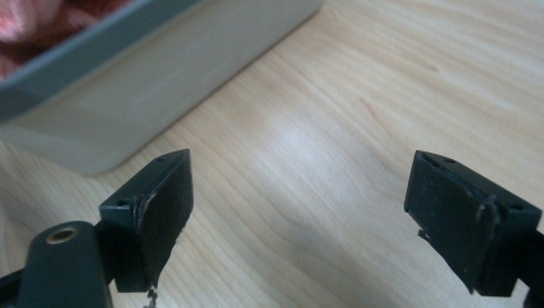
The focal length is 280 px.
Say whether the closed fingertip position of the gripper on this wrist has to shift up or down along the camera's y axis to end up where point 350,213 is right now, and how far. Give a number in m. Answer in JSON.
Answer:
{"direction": "down", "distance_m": 0.028}

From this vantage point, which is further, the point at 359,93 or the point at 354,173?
the point at 359,93

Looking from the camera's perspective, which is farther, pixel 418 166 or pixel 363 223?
pixel 363 223

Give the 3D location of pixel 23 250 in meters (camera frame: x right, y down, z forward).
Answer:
(-0.152, 0.060, 0.170)

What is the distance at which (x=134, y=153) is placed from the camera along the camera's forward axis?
190 mm

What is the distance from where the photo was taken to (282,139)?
0.620 ft

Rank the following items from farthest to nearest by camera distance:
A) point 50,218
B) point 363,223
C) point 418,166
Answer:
point 50,218 > point 363,223 > point 418,166

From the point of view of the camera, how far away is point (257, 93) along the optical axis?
0.689ft

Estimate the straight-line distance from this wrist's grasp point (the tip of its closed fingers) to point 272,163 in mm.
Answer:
69

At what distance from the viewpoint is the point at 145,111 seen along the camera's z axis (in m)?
0.17

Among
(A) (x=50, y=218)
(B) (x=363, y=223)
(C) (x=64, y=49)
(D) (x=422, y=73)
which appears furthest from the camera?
(D) (x=422, y=73)

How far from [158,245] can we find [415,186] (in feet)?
0.26

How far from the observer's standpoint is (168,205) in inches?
3.07

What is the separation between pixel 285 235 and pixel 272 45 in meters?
0.15

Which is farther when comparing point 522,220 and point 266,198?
point 266,198

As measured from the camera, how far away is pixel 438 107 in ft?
0.62

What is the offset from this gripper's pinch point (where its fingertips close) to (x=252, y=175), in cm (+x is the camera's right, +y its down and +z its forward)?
(-2.1, 0.7, 6.6)

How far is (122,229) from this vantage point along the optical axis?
6.3 cm

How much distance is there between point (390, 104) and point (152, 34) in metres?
0.15

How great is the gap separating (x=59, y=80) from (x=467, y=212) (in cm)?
15.9

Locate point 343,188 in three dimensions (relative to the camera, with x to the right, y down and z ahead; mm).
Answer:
(43, 21, 169)

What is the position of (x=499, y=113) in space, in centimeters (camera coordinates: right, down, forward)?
(15.1, -2.6, 18.3)

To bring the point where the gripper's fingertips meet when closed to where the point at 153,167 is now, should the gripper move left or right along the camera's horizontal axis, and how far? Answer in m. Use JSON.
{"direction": "left", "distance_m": 0.044}

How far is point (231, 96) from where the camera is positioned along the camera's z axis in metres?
0.21

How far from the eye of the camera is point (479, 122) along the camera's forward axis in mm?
181

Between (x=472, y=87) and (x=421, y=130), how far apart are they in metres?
0.05

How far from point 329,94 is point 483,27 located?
14.0 centimetres
